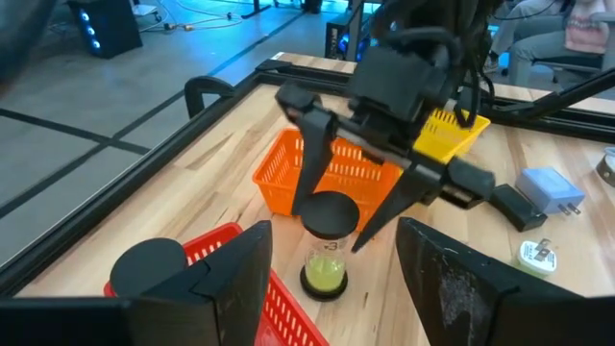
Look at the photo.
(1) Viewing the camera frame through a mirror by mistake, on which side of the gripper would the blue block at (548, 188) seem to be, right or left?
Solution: left
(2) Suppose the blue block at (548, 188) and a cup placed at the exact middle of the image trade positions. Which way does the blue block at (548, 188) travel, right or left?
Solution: left
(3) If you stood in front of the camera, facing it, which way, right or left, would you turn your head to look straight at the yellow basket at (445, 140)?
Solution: left
